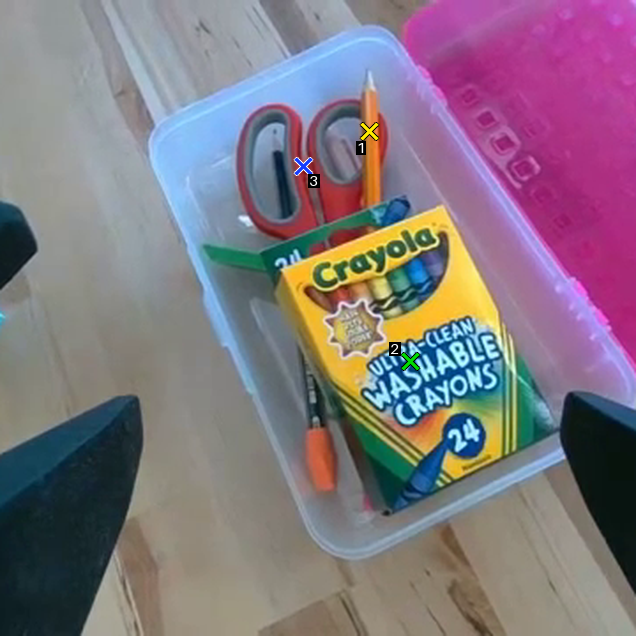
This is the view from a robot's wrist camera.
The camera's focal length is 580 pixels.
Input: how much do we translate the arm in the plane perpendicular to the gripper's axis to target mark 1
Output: The gripper is lined up with mark 1 once it moves 2.0 centimetres to the right and 4.4 centimetres up.
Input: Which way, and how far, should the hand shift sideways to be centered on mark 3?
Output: For the fingers to line up with mark 3, the hand should shift 1.1 centimetres to the left.
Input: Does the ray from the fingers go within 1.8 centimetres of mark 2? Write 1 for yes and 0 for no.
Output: 0
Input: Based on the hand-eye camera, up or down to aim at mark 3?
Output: In the wrist camera image, pointing straight at mark 3 requires the gripper to move up.
